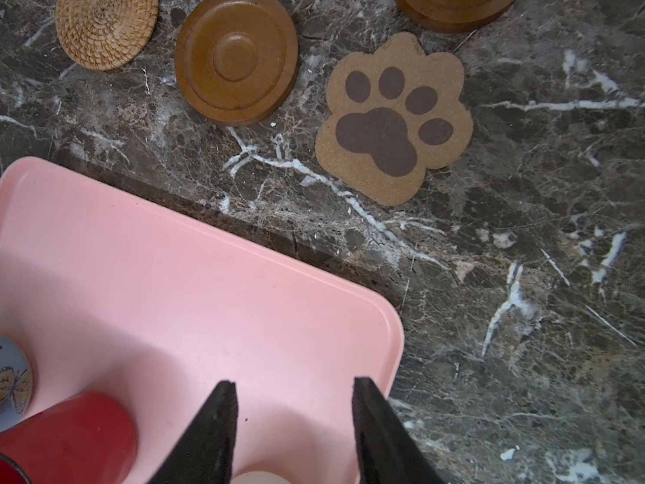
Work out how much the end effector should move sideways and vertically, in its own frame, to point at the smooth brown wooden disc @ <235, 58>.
5cm left and 10cm up
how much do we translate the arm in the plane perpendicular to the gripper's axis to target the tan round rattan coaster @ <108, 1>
17cm left and 14cm up
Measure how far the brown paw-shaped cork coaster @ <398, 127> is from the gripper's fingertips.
approximately 20cm
